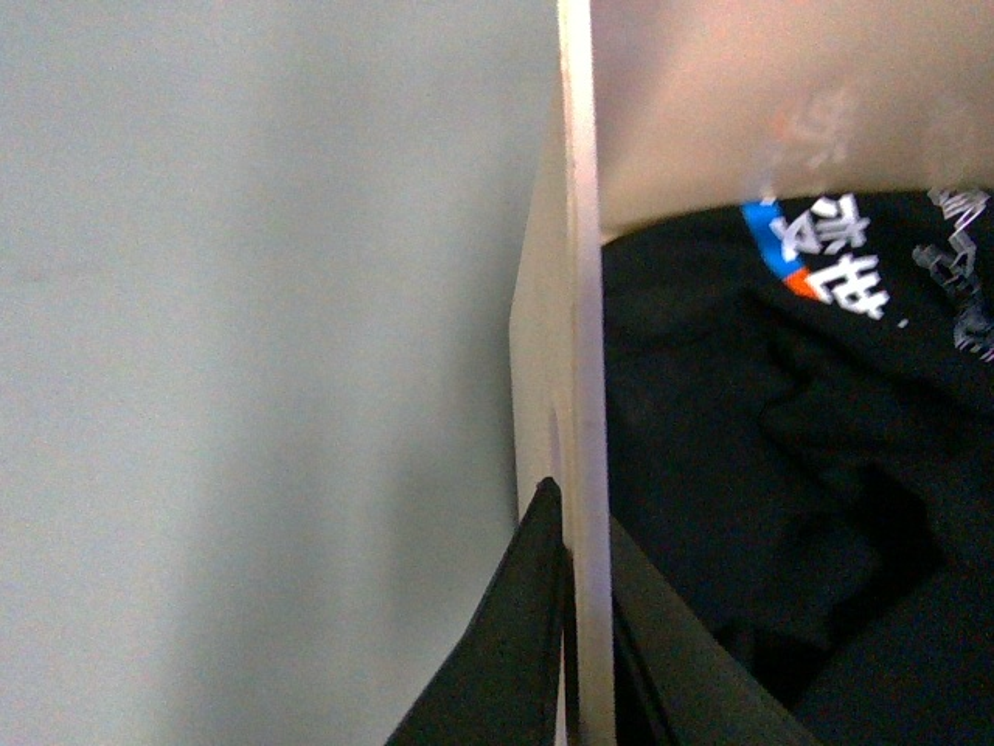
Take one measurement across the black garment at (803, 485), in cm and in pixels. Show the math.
Physical span ~ 20.2 cm
Edges: (797, 199), (808, 684)
Apparent span = sqrt((808 - 797)**2 + (684 - 199)**2) = 485 px
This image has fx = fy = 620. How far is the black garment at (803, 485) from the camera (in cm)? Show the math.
Distance = focal length * physical span / apparent span = 620 * 20.2 / 485 = 25.8 cm
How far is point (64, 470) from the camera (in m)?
0.313
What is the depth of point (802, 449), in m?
0.260
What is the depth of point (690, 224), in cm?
27.6
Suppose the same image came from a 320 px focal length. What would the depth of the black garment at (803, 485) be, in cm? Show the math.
Distance = focal length * physical span / apparent span = 320 * 20.2 / 485 = 13.3 cm
